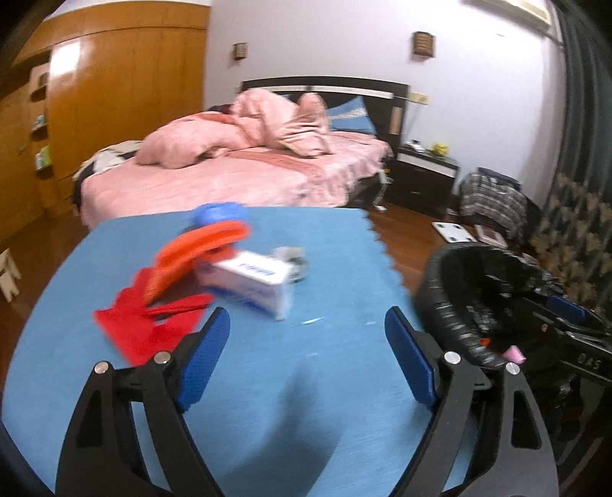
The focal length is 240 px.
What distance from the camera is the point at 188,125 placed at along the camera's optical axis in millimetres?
842

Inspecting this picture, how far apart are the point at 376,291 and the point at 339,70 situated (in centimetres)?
234.8

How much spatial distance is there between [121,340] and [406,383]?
0.860ft

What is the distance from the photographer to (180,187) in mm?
661

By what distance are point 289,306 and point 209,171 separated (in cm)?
74.8

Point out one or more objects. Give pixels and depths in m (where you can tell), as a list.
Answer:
- patterned curtain (574,229)
- blue table (245,382): 0.178 m
- white scale (453,231): 1.510 m
- dark nightstand (425,180): 1.581 m
- grey crumpled wad (295,260)
- white box (249,283): 0.216 m

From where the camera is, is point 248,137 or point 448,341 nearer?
point 448,341

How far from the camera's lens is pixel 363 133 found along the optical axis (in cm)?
172.2

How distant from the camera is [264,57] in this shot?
6.646ft

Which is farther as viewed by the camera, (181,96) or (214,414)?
(181,96)

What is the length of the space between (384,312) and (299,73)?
2608 mm

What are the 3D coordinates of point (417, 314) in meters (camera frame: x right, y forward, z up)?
(0.133, 0.258, -0.076)

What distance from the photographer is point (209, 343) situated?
3.34 inches

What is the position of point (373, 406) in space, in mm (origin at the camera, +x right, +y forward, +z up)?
(56, 165, -133)

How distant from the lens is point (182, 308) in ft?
0.733

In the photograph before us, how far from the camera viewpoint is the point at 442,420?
0.139 ft

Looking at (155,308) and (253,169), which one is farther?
(253,169)

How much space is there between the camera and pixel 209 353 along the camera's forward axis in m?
0.083
